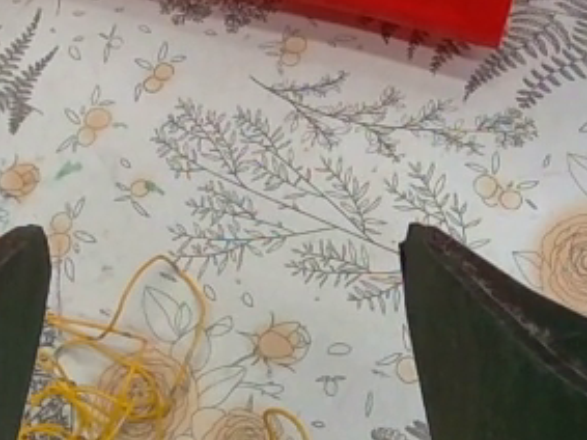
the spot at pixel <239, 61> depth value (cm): 36.1
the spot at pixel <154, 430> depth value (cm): 30.2
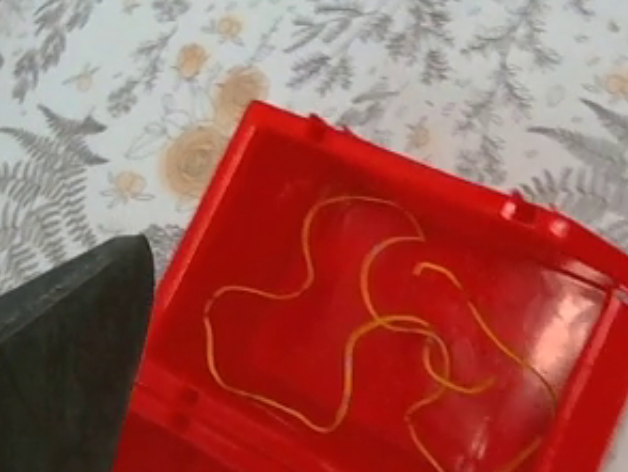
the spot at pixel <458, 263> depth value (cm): 37.5
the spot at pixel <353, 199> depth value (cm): 39.5
